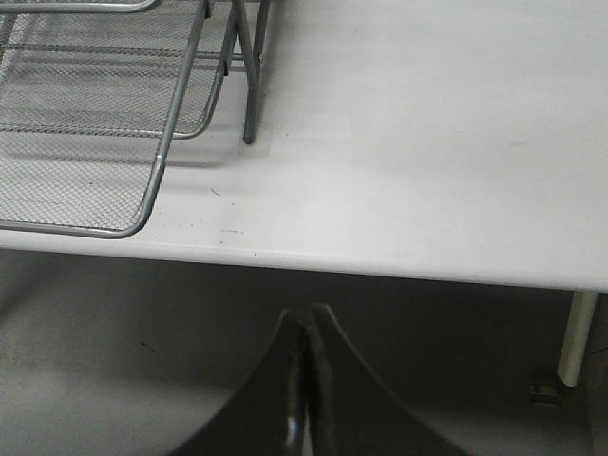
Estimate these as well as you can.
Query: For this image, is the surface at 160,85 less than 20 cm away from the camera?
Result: No
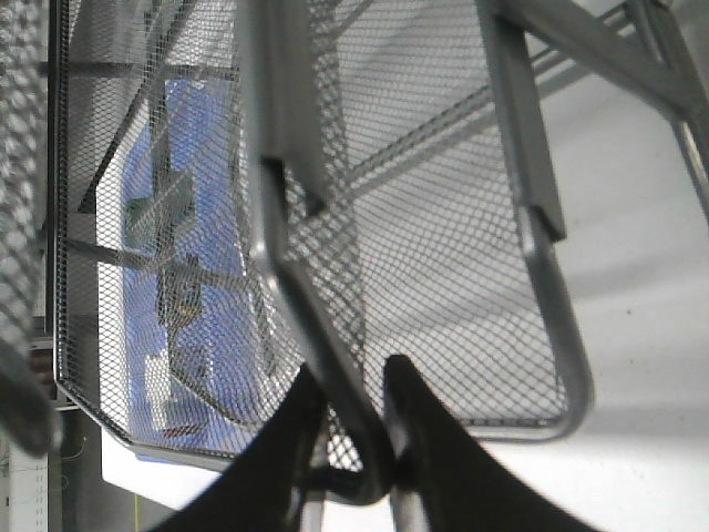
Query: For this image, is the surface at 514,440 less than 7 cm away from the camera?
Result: No
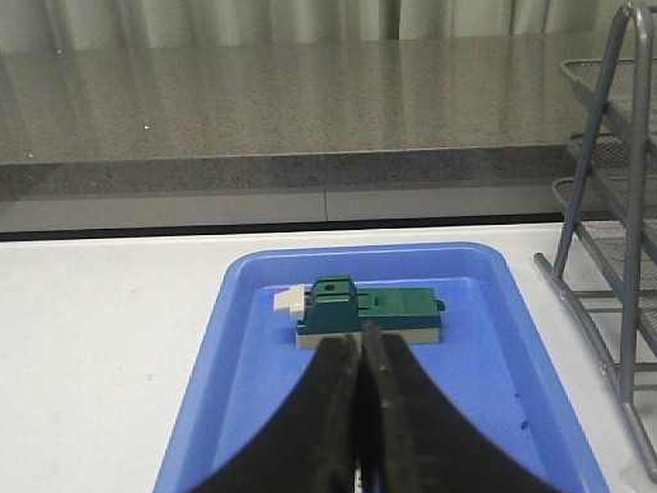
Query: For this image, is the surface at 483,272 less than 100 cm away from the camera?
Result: Yes
